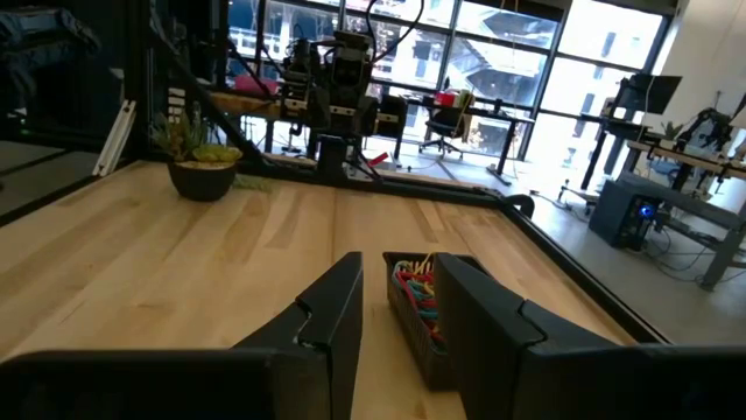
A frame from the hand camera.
In the eye-in-hand camera, the up/down gap between the gripper's aim and the black ribbed bin at (431,359) is 16.1 centimeters down.
Along where the gripper points, the separation between its tips and the black ribbed bin at (431,359) is 14.3 centimeters.
The arm's lateral step to align the jaws with the black ribbed bin at (431,359) is 3.7 centimeters right.
